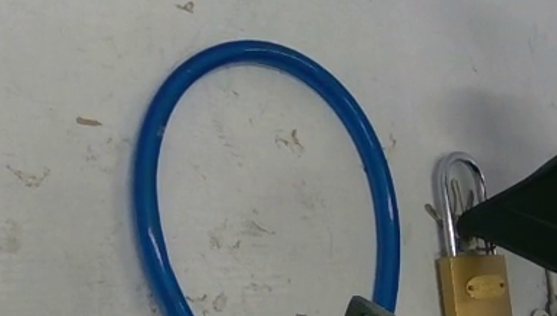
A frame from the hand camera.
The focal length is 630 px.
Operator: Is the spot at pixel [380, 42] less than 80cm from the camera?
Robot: Yes
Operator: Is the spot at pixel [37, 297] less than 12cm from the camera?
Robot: No
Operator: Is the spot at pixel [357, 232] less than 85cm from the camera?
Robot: Yes
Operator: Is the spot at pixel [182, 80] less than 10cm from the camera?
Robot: No
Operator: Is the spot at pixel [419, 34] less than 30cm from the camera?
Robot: No
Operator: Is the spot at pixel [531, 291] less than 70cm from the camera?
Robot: Yes
